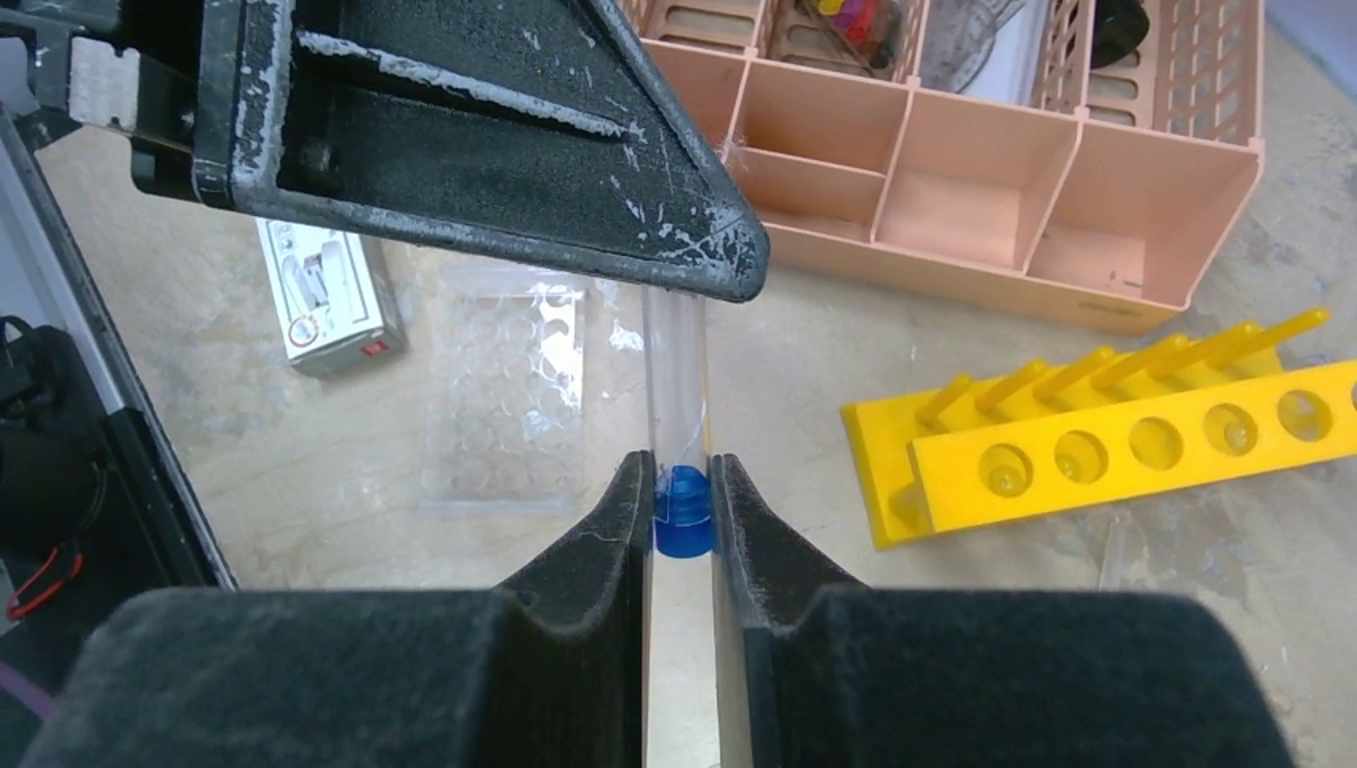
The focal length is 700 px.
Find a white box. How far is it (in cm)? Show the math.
Position in the image: (327, 271)
Edges: (276, 301), (382, 272)
Span in the image = √((382 − 276)² + (301 − 272)²) = 110 px
Physical span ≈ 5.7 cm
Distance = focal length × physical span / span in the image = 700 × 5.7 / 110 = 36.3 cm
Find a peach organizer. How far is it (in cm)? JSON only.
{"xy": [1143, 156], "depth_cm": 33.3}
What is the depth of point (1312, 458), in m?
0.278
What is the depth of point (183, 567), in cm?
36.7
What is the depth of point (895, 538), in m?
0.350
